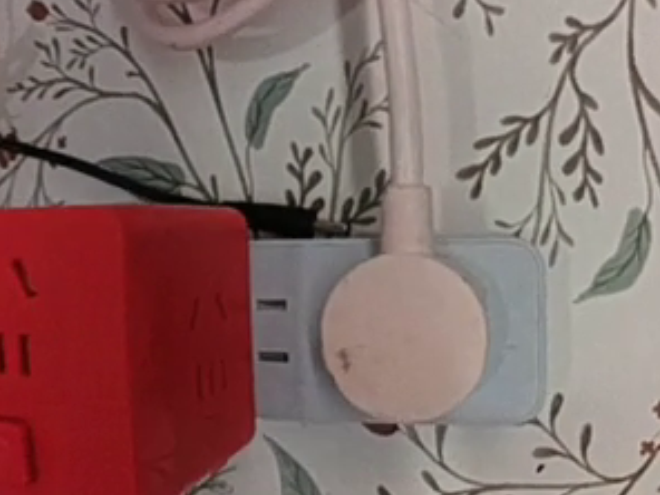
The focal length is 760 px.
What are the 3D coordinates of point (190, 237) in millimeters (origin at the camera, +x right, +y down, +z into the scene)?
(-28, -2, 152)

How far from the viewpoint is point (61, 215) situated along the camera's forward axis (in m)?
0.130

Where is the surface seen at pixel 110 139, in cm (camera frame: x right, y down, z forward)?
(-6.7, -3.3, 22.5)

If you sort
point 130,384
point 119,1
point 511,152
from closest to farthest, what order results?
point 130,384, point 511,152, point 119,1

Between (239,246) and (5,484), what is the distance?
0.075 metres

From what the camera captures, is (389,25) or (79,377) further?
(389,25)

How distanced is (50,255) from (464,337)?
3.27 inches

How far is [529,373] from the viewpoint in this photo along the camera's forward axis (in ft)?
0.543

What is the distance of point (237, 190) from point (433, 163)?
0.056m

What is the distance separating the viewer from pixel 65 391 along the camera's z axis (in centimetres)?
13.1

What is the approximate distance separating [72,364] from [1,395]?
19 millimetres

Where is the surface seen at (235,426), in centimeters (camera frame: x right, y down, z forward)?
(-2.2, 4.1, 17.1)

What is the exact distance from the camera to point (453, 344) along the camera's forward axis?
15.4 cm

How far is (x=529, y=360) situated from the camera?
16.5cm

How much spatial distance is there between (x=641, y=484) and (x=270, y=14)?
0.165 meters

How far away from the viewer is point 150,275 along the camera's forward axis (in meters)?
0.135

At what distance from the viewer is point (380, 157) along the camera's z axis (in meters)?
0.201

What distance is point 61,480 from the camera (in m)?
0.133

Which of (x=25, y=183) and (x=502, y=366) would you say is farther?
(x=25, y=183)

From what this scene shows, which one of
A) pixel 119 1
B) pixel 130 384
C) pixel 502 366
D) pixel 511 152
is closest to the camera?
pixel 130 384

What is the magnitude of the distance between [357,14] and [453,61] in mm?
30

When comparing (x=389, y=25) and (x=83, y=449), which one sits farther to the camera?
(x=389, y=25)

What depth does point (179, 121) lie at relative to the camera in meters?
0.218
